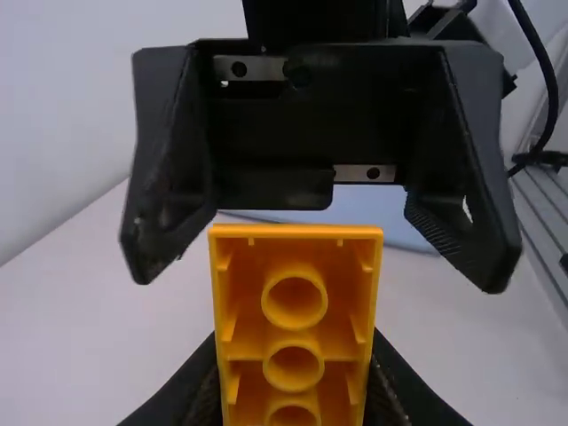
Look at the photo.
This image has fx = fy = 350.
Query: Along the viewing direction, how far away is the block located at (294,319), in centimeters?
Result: 6.9 centimeters.
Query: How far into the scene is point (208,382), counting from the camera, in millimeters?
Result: 65 millimeters.
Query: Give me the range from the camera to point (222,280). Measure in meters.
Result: 0.067 meters.
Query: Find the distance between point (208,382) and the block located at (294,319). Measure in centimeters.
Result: 2.0 centimeters.
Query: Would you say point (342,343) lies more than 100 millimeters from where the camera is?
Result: No.
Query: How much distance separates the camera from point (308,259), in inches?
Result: 2.8 inches.
